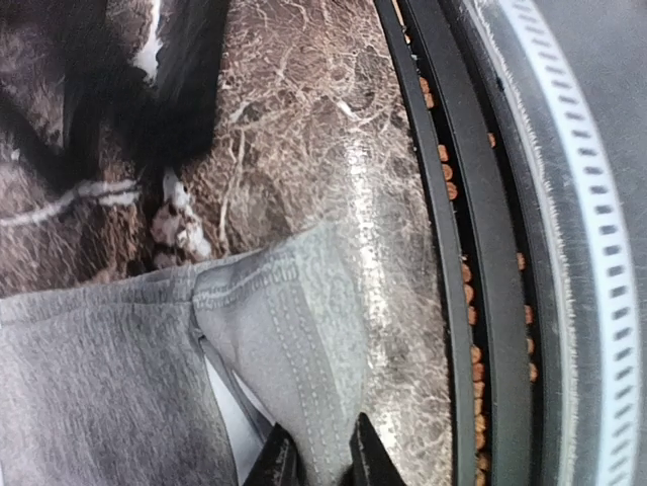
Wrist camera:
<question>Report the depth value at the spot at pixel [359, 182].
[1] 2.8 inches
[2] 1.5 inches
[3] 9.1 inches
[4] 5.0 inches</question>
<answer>[4]</answer>
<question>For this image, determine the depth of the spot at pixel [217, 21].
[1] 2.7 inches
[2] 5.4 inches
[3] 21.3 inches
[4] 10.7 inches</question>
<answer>[2]</answer>
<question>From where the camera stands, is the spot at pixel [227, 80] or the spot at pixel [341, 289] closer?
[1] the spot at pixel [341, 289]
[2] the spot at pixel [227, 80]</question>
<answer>[1]</answer>
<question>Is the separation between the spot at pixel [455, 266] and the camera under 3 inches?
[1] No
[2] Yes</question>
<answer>[1]</answer>
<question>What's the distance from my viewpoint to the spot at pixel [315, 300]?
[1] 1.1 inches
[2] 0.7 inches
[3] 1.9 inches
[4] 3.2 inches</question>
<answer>[4]</answer>
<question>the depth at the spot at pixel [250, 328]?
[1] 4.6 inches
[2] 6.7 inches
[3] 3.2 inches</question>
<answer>[3]</answer>
